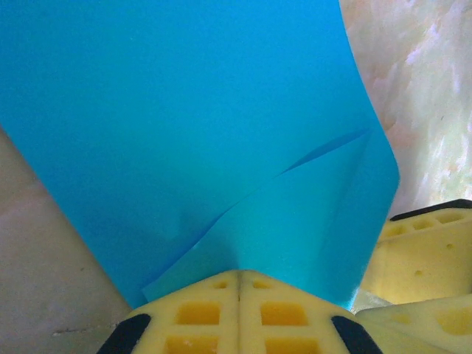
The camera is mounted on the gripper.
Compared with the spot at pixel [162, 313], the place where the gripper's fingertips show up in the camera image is higher.
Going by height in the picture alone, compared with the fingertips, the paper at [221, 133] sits higher.
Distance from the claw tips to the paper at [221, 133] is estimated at 0.045 meters.
